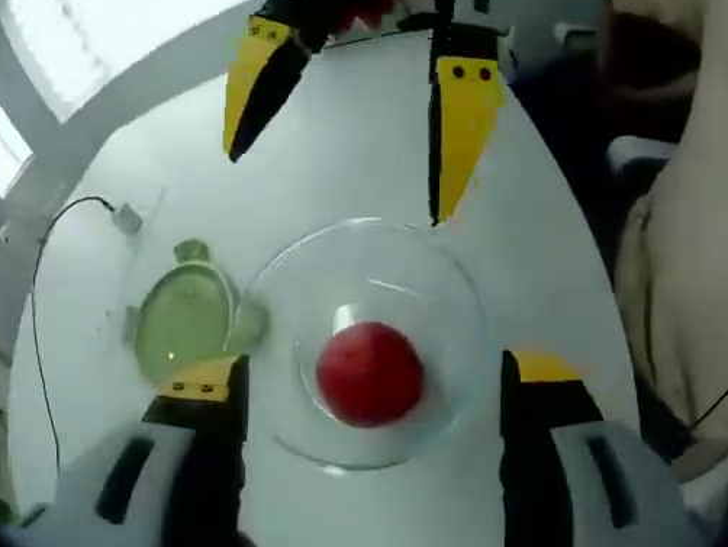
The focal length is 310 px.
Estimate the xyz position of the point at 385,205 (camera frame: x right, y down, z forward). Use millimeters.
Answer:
(21, -67, 295)

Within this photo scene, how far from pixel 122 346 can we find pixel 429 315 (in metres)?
0.367

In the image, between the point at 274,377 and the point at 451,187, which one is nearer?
the point at 451,187

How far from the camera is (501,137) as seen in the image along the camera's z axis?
0.302 m

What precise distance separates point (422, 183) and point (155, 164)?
52.4 centimetres

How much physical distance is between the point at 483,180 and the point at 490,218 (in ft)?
0.156

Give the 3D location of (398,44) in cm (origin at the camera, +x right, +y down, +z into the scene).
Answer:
(6.7, -44.6, 47.7)

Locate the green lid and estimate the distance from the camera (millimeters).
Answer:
(182,321), 288 millimeters

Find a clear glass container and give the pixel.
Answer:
(451, 279)

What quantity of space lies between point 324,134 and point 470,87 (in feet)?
1.086

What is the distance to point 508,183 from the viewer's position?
0.272 meters

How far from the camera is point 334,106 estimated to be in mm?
403

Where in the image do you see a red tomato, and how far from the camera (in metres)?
(367, 373), 0.174 metres

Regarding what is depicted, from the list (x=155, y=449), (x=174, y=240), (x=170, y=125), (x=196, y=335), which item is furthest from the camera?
(x=170, y=125)

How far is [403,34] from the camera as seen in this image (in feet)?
1.637

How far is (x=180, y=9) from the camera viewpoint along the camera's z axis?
0.702 meters

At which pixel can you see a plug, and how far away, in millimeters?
(119, 215), 355 millimeters

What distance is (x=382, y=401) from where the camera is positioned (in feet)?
0.558

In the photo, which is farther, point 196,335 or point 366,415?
point 196,335

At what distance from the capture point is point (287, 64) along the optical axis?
102mm

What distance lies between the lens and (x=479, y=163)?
0.954ft
